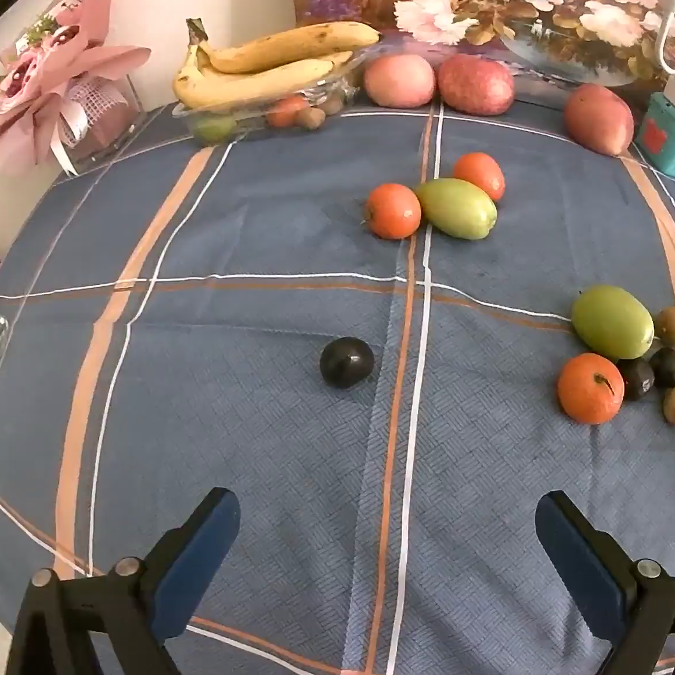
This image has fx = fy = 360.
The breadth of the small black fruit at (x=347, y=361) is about 27 millimetres.
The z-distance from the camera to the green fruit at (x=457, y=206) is 193 millimetres.
